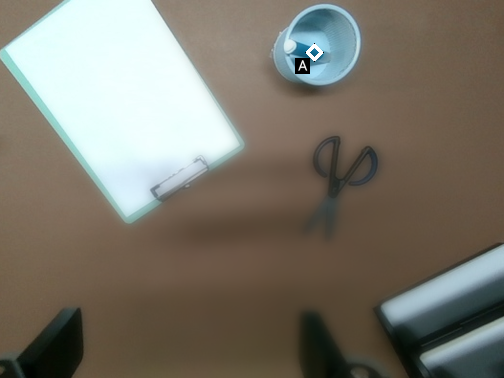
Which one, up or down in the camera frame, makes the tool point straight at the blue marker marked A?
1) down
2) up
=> 2
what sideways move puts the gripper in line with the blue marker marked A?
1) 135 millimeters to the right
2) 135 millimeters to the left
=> 1
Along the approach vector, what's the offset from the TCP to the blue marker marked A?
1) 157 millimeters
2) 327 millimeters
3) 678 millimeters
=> 2
